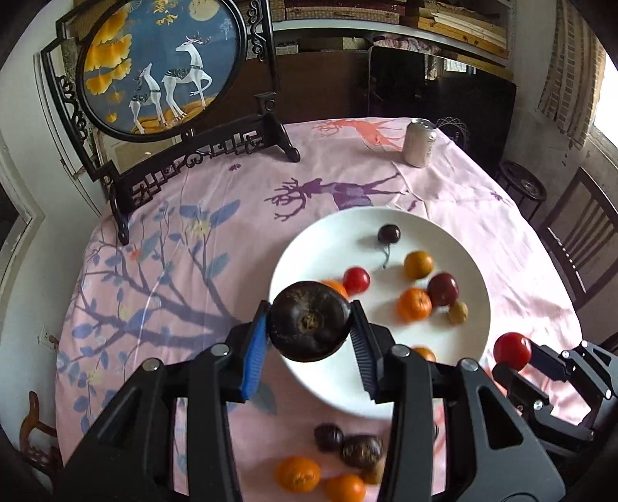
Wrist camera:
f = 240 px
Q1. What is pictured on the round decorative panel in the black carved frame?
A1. It shows two white deer against a blue background with golden-yellow cloud-like shapes.

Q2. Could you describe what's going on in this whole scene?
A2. A black gripper holds a dark, round, shiny item above a table covered with a pink cloth. Small round fruits are spread over a plate and the cloth, and a second gripper on the right holds a red one. Behind them are a framed decorative picture on a carved stand, a can, shelves and a wooden chair.

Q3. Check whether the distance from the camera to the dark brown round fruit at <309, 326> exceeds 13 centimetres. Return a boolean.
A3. false

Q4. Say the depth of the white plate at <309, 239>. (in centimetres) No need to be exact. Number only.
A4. 29

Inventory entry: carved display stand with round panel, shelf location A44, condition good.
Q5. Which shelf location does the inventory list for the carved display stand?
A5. The inventory lists its shelf location as A44.

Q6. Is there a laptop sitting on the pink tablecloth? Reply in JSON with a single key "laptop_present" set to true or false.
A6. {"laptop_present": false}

